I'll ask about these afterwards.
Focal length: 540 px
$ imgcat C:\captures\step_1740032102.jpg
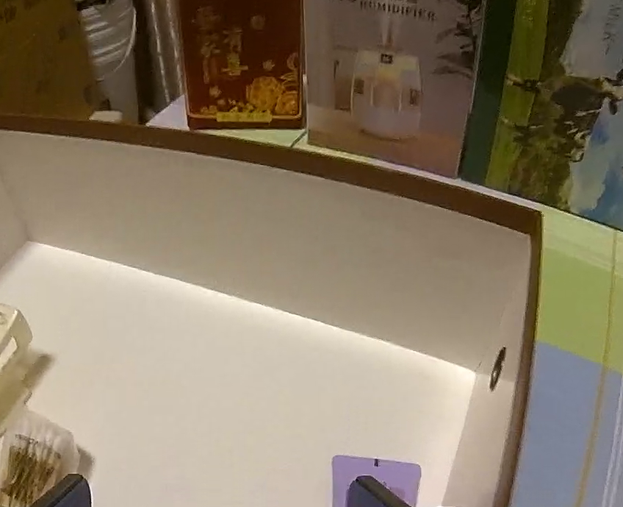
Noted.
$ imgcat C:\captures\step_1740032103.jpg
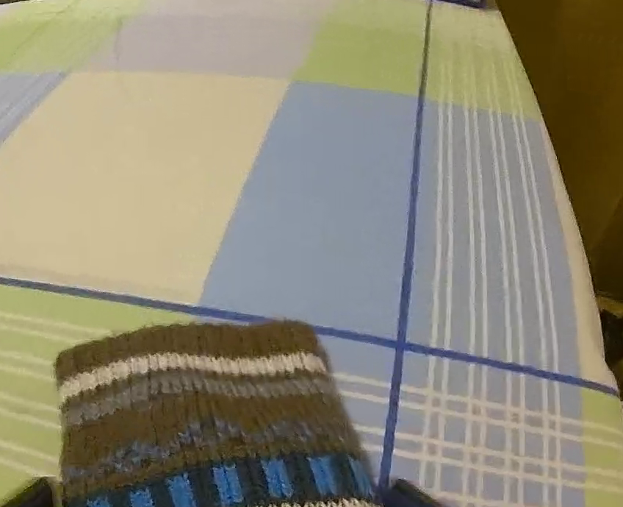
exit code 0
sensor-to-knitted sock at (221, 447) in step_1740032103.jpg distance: 12.4 cm.
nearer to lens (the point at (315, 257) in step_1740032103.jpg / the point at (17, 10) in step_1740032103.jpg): The point at (315, 257) in step_1740032103.jpg.
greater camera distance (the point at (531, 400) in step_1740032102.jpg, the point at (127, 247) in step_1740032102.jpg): The point at (127, 247) in step_1740032102.jpg.
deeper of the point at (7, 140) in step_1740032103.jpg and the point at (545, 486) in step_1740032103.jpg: The point at (7, 140) in step_1740032103.jpg.
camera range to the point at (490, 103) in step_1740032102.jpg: 40.0 cm.
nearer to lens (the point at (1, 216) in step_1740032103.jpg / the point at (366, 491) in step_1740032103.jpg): The point at (366, 491) in step_1740032103.jpg.
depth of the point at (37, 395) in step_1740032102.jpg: 28.5 cm.
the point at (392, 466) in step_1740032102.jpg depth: 26.0 cm.
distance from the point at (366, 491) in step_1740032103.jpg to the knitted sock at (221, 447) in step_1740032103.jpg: 3.7 cm.
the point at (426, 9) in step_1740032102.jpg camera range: 37.1 cm.
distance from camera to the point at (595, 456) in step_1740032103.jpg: 17.1 cm.
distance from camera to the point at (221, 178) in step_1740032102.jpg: 28.3 cm.
